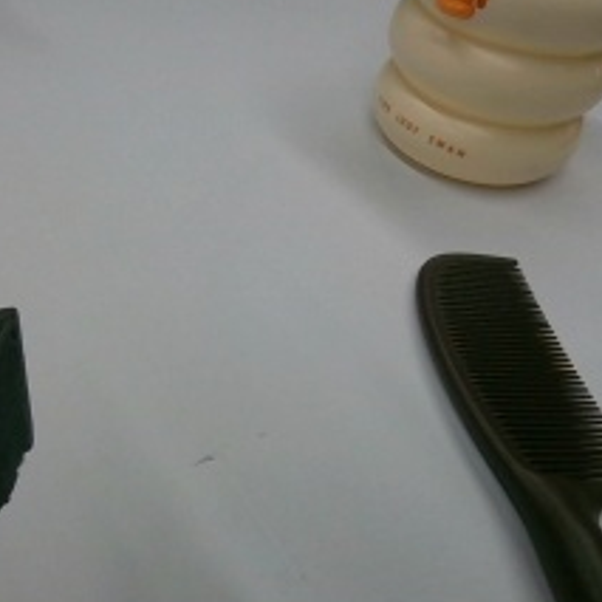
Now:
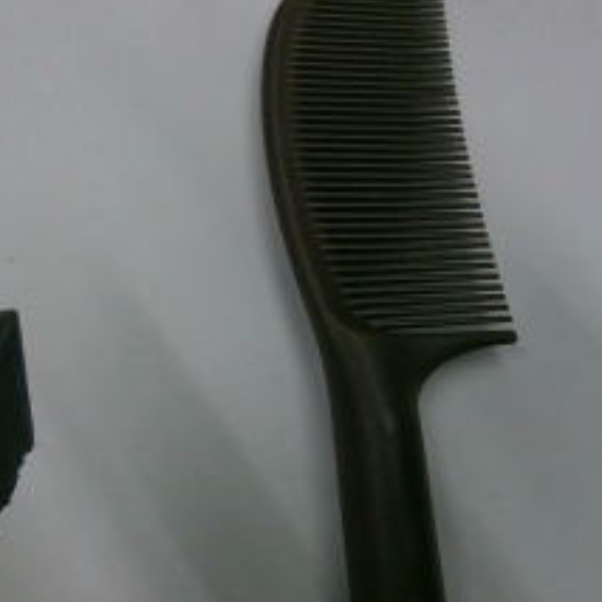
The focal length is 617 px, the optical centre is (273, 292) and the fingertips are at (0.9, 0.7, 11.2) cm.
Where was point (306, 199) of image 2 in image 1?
[473, 385]
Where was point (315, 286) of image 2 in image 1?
[498, 443]
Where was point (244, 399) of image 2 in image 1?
[459, 536]
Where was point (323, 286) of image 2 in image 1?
[504, 443]
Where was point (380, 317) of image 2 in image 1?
[552, 468]
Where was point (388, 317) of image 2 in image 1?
[558, 468]
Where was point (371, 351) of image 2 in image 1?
[554, 490]
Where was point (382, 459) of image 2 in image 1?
[587, 560]
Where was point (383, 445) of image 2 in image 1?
[584, 551]
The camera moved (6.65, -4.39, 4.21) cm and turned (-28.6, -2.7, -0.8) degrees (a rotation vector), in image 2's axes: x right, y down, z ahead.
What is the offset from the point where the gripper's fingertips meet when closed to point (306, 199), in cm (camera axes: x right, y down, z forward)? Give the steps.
In image 1: (473, 385)
Lens distortion: small
Without the rotation = (473, 385) rotated by (28.6, 2.7, 0.8) degrees = (518, 69)
Disparity in x = 518 − 306 = 212 px
Pixels from centre = 518 − 273 = 245 px
Depth = (focal length × move right − pixels from centre × move ahead) ÷ disparity = (617 × 6.65 − 245 × 4.21) ÷ 212 = (4103.05 − 1031.45) ÷ 212 = 3071.6 ÷ 212 = 14.5 cm
Right of the camera = (x − centre x) × depth ÷ focal length = (306 − 273) × 14.5 ÷ 617 = 0.8 cm
Down from the camera = (y − centre y) × depth ÷ focal length = (199 − 292) × 14.5 ÷ 617 = -2.2 cm
From the fingertips = (right, down, depth) − fingertips = (0.8, -2.2, 14.5) − (0.9, 0.7, 11.2) = (-0.1, -2.9, 3.3) cm
Between the fingers? no
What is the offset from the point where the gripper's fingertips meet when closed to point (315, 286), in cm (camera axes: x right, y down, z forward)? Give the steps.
In image 1: (498, 443)
Lens distortion: small
Without the rotation = (498, 443) rotated by (28.6, 2.7, 0.8) degrees = (533, 132)
Disparity in x = 533 − 315 = 218 px
Pixels from centre = 533 − 273 = 260 px
Depth = (focal length × move right − pixels from centre × move ahead) ÷ disparity = (617 × 6.65 − 260 × 4.21) ÷ 218 = (4103.05 − 1094.6) ÷ 218 = 3008.45 ÷ 218 = 13.8 cm
Right of the camera = (x − centre x) × depth ÷ focal length = (315 − 273) × 13.8 ÷ 617 = 0.9 cm
Down from the camera = (y − centre y) × depth ÷ focal length = (286 − 292) × 13.8 ÷ 617 = -0.1 cm
From the fingertips = (right, down, depth) − fingertips = (0.9, -0.1, 13.8) − (0.9, 0.7, 11.2) = (0.0, -0.8, 2.6) cm
Between the fingers? no
